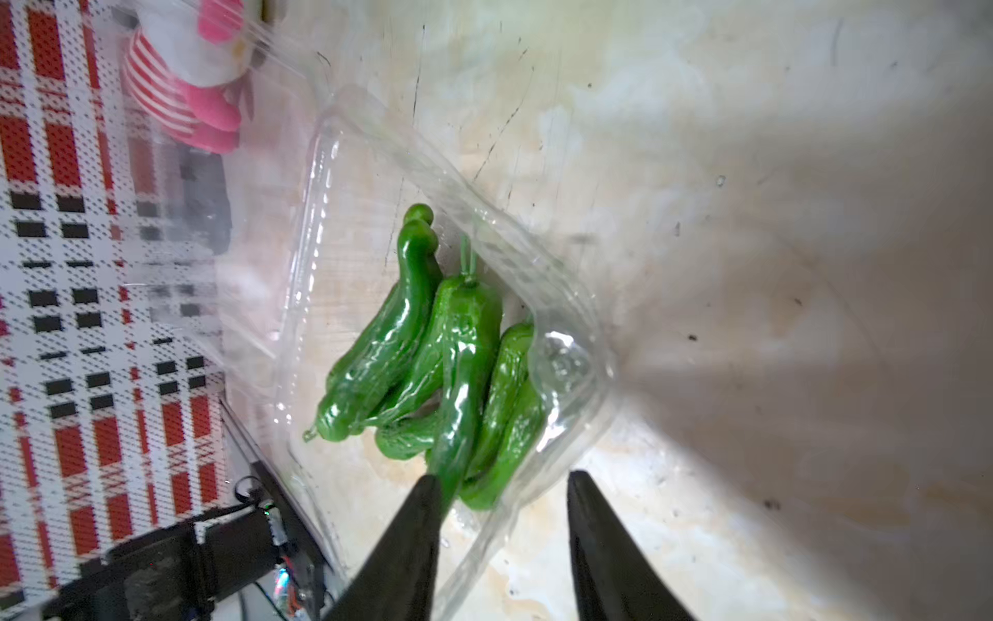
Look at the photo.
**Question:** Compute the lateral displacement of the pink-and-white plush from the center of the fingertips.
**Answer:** left: 24.0 cm

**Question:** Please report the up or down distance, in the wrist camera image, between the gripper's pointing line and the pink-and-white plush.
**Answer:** up: 12.8 cm

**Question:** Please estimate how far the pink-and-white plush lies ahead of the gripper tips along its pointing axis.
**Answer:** ~25.3 cm

